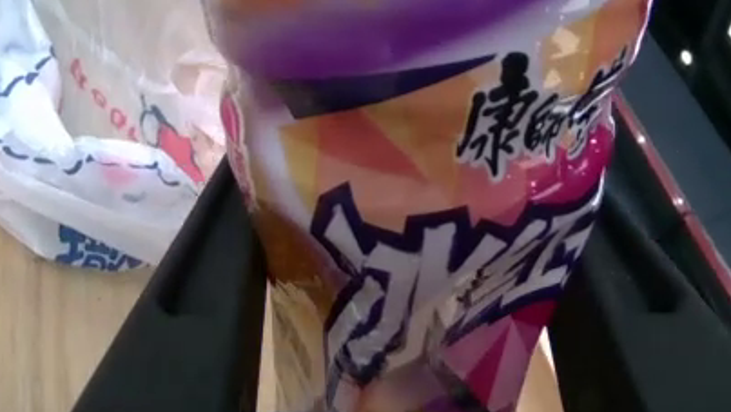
the surface at 122,367 distance to camera = 7.3 cm
distance from the surface at 60,387 to the surface at 624,338 = 19.6 cm
nearest to cam (the surface at 258,88|the surface at 135,193) = the surface at 258,88
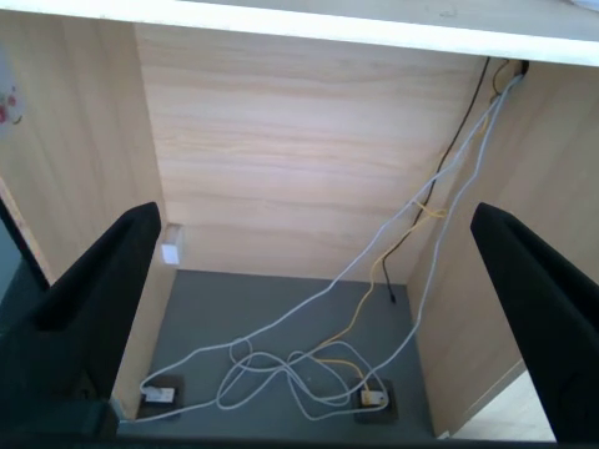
the surface at 327,213 distance to camera = 113.2 cm
distance from the surface at 499,323 to the surface at 212,282 = 79.0 cm
nearest to cam (the surface at 256,408|the surface at 499,323) = the surface at 499,323
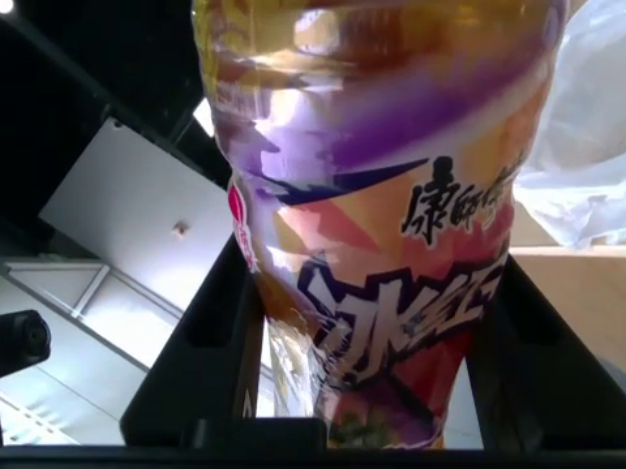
the surface at 451,362 distance to camera = 9.3 cm
distance from the surface at 164,421 to the surface at 451,362 = 5.9 cm
nearest to cam (the surface at 461,302|the surface at 128,192) = the surface at 461,302
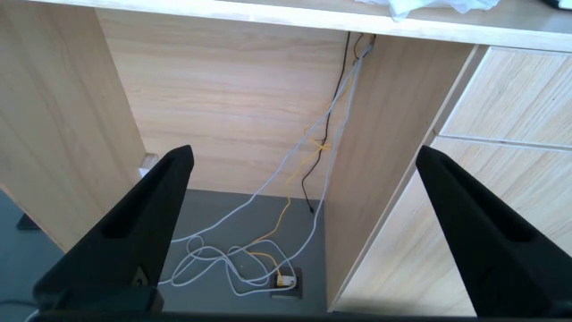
the surface at 28,108 distance to camera = 64.9 cm
distance from the surface at 264,142 to the surface at 28,108 = 65.8 cm
nearest to cam (the surface at 264,142|the surface at 530,131) = the surface at 530,131
